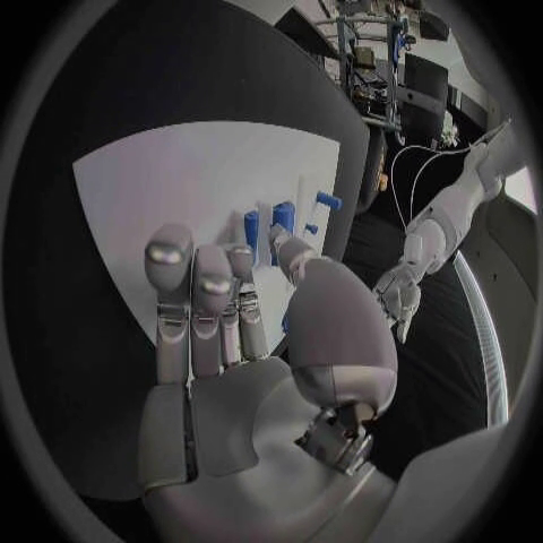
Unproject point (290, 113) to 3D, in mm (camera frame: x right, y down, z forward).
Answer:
(27, -145, 138)

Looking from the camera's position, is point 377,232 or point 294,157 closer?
point 294,157

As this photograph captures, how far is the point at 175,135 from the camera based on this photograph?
0.075 meters

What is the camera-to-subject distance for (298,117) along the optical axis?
14.8cm

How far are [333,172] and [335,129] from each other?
71 mm

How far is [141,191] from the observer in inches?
2.89

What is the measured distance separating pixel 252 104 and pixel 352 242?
1823 millimetres

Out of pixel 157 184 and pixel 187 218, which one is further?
pixel 187 218

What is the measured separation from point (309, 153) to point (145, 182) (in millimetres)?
198

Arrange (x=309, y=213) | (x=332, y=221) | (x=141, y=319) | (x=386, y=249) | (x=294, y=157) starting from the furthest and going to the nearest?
1. (x=386, y=249)
2. (x=332, y=221)
3. (x=309, y=213)
4. (x=294, y=157)
5. (x=141, y=319)

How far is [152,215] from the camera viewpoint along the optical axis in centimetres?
8.4

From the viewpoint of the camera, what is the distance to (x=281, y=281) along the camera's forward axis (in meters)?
0.259

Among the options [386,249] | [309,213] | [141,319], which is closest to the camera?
[141,319]

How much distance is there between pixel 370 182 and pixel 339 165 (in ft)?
3.553

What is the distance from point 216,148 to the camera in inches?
3.96

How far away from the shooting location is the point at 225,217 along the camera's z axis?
0.435ft

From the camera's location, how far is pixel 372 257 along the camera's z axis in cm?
145.5

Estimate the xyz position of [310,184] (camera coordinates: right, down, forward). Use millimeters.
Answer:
(67, -105, 213)

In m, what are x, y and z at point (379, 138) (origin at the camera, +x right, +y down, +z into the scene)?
(0.886, -0.833, 0.824)

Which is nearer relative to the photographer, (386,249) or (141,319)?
(141,319)

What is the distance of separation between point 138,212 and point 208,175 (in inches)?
2.23

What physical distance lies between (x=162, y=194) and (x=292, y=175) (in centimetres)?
14.9

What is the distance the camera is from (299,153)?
17.1cm
